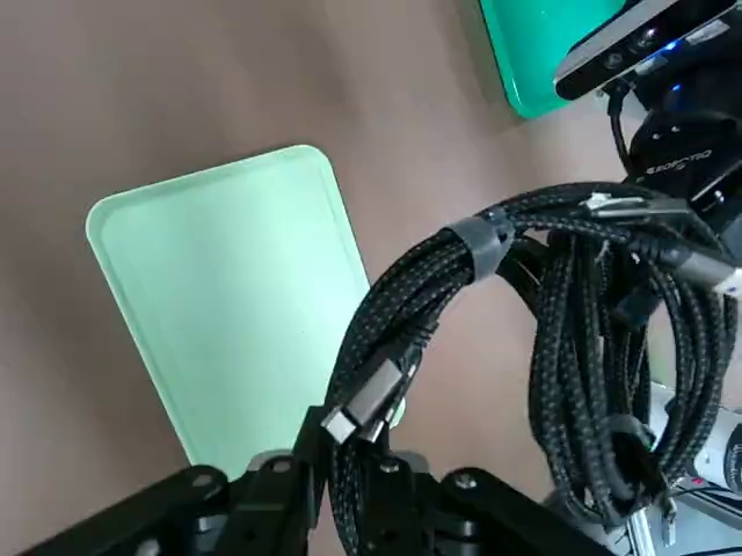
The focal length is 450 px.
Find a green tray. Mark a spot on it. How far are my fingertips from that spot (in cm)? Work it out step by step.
Where the fingertips would meet: pixel (349, 430), depth ≈ 15.6 cm
Green tray: pixel (230, 263), depth ≈ 50.6 cm
Ahead = object depth − fingertip depth = 50.6 − 15.6 = 35.0 cm
Right of the fingertips ≈ -15.2 cm
Down from the fingertips ≈ -7.4 cm
Straight-line distance = √(ahead² + right² + down²) = √(35.0² + (-15.2)² + (-7.4)²) = 38.9 cm
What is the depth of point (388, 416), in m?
0.137
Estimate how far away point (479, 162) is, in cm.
63.9
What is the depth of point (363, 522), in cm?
8.0
